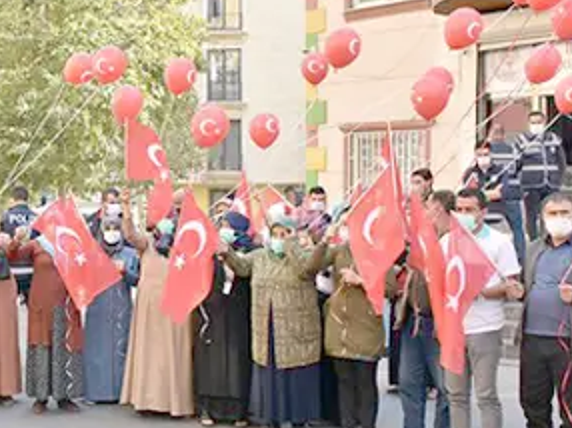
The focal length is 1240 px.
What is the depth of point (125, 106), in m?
11.46
